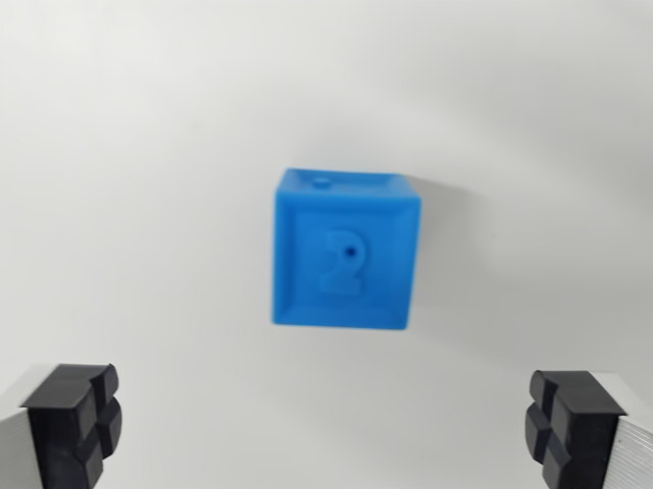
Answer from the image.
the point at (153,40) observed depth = 22.2 cm
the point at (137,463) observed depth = 28.2 cm
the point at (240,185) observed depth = 23.9 cm
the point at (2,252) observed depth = 24.7 cm
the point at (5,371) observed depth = 26.5 cm
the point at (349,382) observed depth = 26.9 cm
